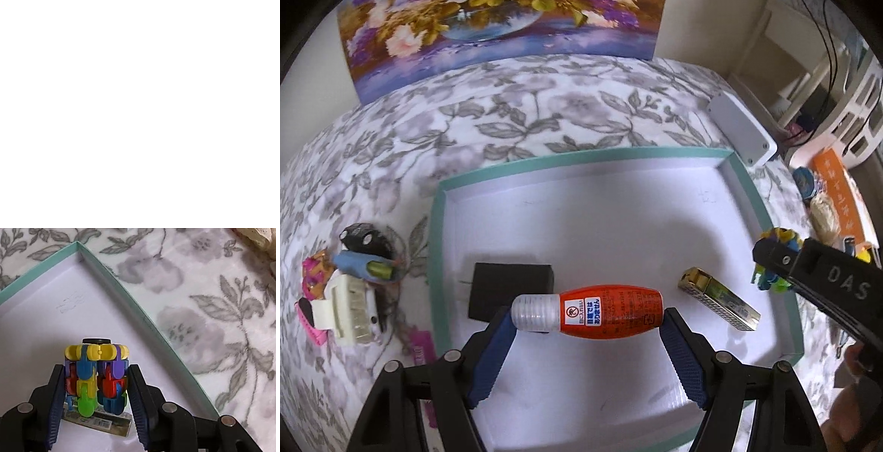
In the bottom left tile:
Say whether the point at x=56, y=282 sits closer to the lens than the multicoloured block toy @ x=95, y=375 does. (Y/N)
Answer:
N
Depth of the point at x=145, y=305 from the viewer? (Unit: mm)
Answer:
194 mm
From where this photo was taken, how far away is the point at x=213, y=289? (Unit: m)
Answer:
0.199 m
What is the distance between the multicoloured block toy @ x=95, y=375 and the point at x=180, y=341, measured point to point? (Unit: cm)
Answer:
10.3 cm
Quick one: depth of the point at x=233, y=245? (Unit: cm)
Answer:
21.5 cm
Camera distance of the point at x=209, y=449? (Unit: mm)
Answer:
75 mm
